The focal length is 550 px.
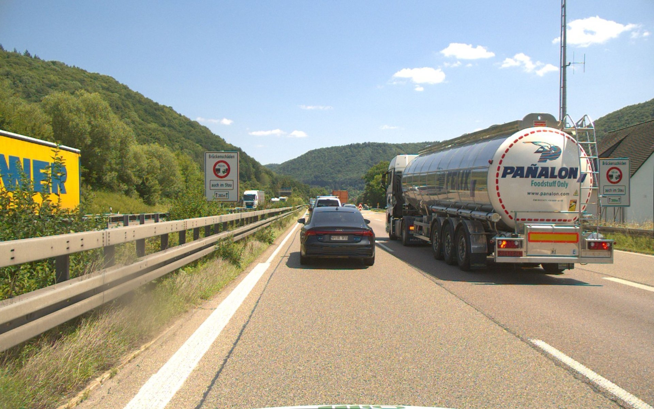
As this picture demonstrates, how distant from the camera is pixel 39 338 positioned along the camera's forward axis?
4624 millimetres

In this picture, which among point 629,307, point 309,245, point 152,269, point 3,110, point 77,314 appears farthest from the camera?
point 3,110

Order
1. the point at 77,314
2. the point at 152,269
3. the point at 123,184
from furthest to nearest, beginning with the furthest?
the point at 123,184 → the point at 152,269 → the point at 77,314

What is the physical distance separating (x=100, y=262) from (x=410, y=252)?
38.7ft

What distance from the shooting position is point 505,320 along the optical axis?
7364 mm

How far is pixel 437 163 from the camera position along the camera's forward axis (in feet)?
54.5

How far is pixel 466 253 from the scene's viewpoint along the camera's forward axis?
13.0m

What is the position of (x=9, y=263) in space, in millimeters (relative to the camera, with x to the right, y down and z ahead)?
(-2552, 471, 4344)

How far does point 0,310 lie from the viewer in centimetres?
387

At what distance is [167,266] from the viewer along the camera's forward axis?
8.22 metres

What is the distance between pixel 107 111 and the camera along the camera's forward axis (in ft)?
209

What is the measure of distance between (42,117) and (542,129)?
2308 inches

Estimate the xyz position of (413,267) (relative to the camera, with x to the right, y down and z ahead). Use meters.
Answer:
(1.98, 1.55, 13.48)

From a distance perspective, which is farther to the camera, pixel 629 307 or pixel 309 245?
pixel 309 245

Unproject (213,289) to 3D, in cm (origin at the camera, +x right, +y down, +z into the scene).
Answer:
(-196, 139, 904)

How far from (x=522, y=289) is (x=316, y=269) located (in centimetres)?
475

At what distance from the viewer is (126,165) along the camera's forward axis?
2839 inches

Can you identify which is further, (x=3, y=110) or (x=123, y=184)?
(x=123, y=184)

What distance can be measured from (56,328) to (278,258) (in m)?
10.8

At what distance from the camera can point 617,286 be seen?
10820 mm

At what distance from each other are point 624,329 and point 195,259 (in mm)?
7005

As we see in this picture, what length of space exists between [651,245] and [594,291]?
35.5 feet

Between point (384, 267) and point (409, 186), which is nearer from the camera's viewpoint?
point (384, 267)
